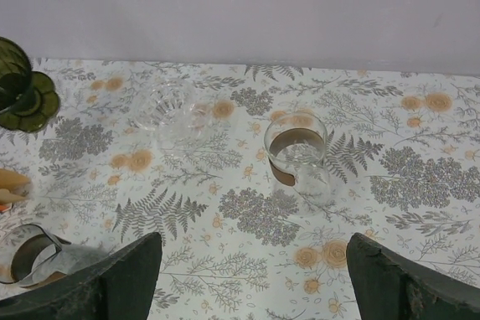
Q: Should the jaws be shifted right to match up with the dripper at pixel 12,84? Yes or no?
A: No.
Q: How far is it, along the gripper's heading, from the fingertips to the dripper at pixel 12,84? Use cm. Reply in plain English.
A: I'd say 29.4 cm.
